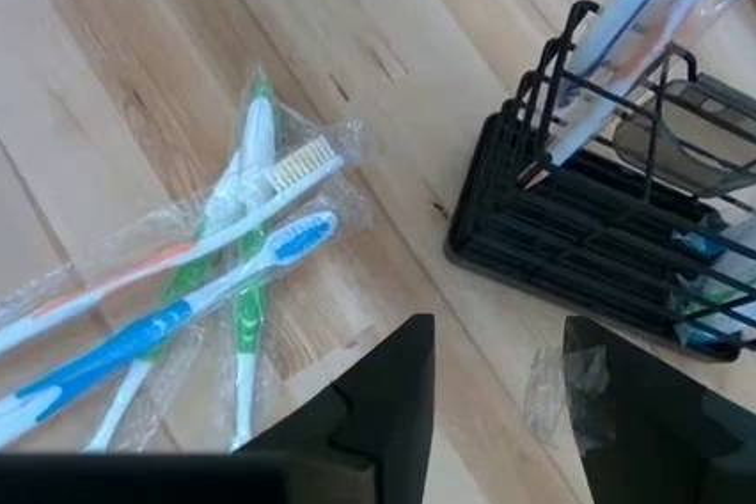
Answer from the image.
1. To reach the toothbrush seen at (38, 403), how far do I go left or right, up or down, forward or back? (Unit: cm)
Left: 15.2 cm, down: 6.7 cm, forward: 7.0 cm.
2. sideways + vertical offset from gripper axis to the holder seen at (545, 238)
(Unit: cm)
Right: 2.9 cm, down: 2.6 cm.
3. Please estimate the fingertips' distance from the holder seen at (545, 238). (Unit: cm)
12.9 cm.
